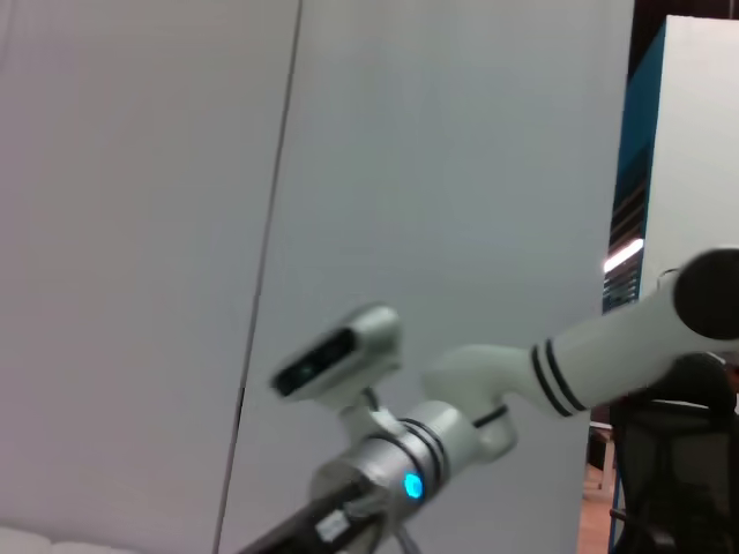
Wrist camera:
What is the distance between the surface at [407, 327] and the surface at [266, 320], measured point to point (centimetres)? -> About 17.0cm, straight-line.
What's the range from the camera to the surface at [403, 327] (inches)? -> About 32.5in.
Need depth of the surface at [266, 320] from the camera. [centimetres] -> 84.8cm, roughly.
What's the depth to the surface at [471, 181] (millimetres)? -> Looks like 839mm.
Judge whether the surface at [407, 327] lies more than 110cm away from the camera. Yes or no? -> no
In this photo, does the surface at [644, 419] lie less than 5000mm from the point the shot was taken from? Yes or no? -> yes
